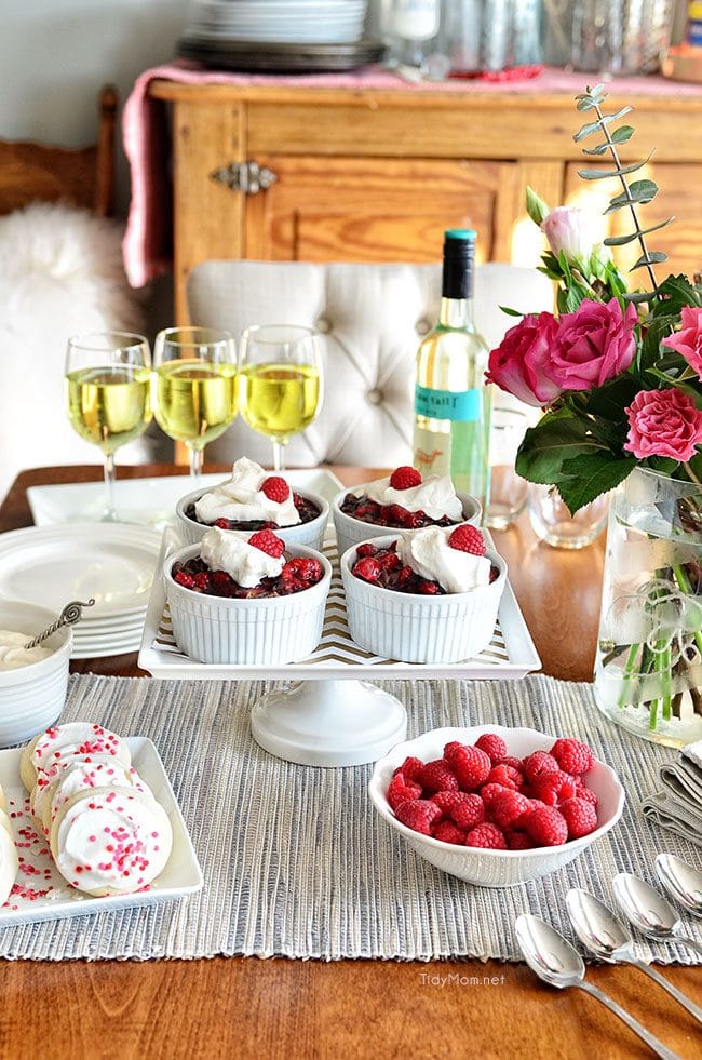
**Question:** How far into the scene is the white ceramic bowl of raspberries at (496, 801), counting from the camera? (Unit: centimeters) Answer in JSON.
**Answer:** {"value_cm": 118.1}

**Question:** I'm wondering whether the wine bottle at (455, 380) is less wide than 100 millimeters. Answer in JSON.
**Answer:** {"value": true}

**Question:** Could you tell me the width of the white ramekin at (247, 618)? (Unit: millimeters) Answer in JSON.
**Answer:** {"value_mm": 102}

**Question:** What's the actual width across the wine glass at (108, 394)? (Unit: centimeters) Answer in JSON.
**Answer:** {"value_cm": 7.2}

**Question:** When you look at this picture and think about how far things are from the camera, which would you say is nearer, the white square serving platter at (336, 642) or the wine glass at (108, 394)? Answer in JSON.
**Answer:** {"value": "white square serving platter"}

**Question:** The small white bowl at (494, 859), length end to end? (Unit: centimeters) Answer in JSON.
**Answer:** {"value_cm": 15.3}

